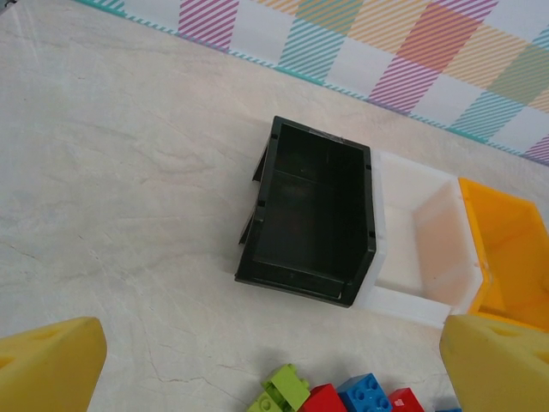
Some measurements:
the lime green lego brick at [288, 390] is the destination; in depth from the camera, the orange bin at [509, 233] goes closer
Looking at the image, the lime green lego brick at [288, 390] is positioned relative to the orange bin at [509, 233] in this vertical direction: down.
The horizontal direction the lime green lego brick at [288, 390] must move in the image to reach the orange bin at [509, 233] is right.
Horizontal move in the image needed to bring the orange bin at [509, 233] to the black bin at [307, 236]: left.
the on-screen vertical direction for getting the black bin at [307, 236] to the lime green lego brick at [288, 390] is down
